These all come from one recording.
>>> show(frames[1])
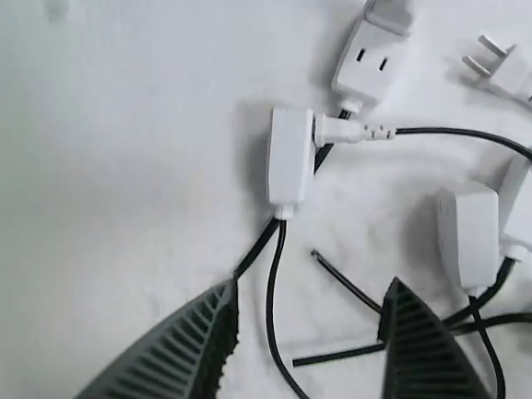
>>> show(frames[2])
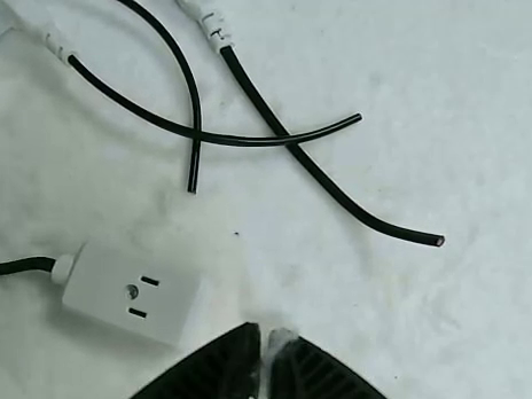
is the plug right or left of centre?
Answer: left
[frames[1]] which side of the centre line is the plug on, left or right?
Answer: right
